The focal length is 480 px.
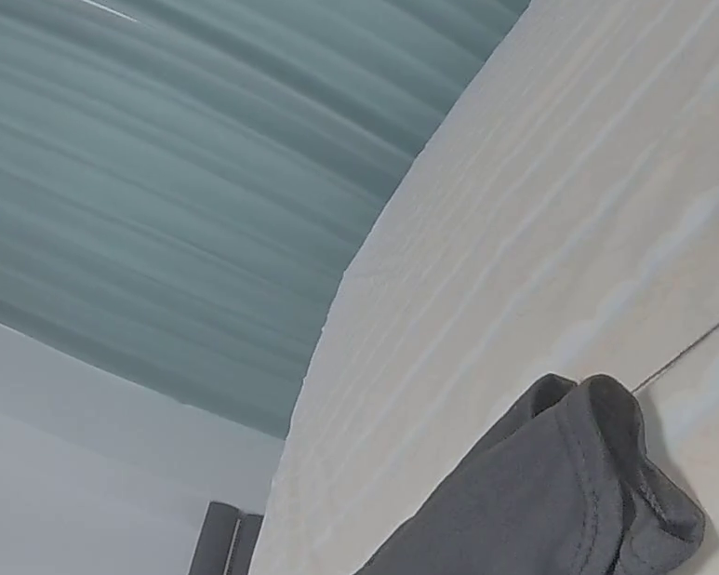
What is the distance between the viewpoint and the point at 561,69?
0.49 metres

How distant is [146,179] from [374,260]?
4.093 ft

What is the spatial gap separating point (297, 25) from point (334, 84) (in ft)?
0.72

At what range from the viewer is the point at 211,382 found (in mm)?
2452

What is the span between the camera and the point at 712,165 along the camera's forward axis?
0.585 ft

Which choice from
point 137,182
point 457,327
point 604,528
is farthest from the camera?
point 137,182

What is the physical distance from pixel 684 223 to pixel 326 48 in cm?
159.5

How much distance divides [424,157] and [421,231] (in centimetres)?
54.5

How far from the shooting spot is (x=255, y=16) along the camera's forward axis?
1.55m

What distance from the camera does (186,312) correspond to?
87.86 inches

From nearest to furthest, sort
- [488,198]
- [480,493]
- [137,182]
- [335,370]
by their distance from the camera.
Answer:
1. [480,493]
2. [488,198]
3. [335,370]
4. [137,182]

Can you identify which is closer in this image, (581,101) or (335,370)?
(581,101)

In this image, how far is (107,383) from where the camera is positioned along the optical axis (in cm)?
245.6

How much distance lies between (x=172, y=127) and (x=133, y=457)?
144.2 centimetres

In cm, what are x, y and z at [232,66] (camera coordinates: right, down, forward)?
(-44.3, -72.8, 165.4)

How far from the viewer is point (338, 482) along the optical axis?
0.50 m

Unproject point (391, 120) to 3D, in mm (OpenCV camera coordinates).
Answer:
(85, -556, 1661)

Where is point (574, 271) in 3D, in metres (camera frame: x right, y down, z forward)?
(0.113, -0.013, 0.246)

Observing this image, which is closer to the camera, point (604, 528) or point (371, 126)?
point (604, 528)

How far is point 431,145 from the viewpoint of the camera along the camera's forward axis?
4.073 feet

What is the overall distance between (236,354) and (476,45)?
5.336ft

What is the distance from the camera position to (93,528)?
2253 millimetres

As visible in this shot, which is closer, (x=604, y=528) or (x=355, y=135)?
(x=604, y=528)
